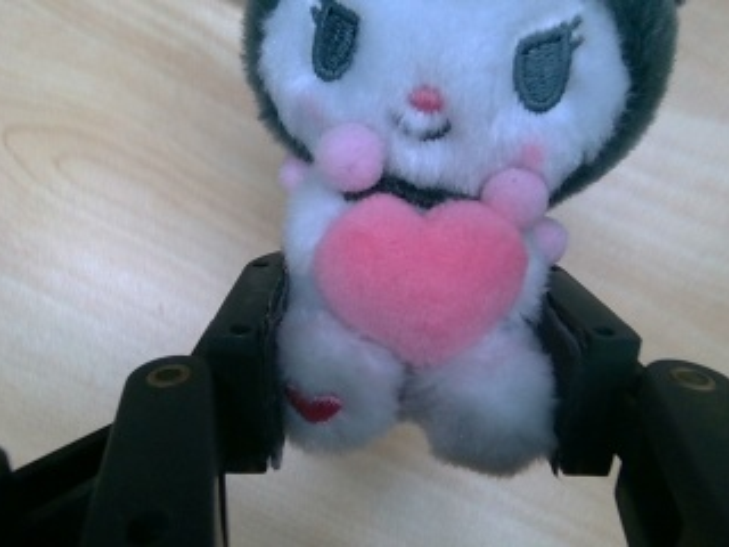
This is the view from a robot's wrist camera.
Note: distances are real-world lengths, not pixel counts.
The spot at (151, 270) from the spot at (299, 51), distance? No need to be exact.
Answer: 13 centimetres
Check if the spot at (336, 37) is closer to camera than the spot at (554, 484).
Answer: yes
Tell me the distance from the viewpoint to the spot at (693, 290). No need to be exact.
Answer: 18 centimetres
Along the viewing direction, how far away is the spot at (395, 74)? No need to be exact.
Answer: 6 centimetres
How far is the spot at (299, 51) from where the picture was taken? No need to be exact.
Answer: 7 centimetres
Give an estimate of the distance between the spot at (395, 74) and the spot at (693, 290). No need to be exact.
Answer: 17 centimetres
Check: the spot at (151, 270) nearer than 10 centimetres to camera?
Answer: no
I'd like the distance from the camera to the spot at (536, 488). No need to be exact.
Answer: 18 centimetres
